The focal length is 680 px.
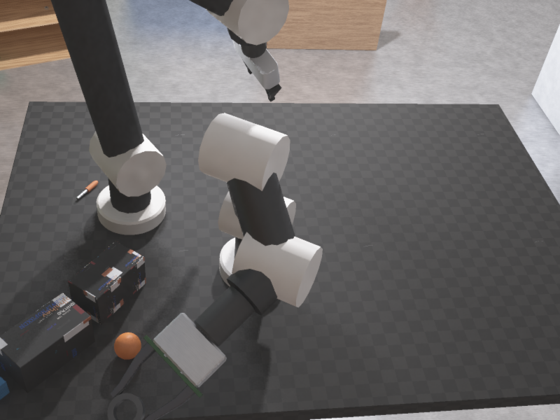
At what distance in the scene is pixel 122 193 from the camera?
1.27 metres

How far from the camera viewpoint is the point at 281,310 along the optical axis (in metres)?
1.21

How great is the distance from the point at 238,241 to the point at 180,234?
0.18 meters

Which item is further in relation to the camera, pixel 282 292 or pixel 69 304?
pixel 69 304

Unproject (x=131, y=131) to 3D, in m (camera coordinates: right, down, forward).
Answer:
(-0.258, -0.136, 1.172)

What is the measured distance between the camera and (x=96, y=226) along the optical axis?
4.313 ft

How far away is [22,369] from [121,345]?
15.0cm

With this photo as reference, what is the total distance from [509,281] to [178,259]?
63.5cm

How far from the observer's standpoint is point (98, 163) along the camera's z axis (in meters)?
1.25

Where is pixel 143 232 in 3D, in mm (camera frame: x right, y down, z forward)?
(-264, 43, 1305)

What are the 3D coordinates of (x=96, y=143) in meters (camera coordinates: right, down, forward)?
(-0.336, -0.122, 1.236)

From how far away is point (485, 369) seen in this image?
3.779 ft

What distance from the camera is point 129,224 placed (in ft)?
4.21

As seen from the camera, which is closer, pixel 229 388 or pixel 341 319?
pixel 229 388

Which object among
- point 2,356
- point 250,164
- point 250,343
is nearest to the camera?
point 250,164

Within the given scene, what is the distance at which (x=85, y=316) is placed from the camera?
3.521 feet

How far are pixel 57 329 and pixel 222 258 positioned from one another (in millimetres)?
319

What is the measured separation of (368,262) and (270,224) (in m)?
0.40

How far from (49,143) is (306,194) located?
0.57 metres

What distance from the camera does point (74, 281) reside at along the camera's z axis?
112.2 centimetres

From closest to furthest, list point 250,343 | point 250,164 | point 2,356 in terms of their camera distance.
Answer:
point 250,164 → point 2,356 → point 250,343

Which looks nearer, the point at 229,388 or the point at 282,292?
the point at 282,292

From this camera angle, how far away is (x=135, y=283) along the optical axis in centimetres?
118.8
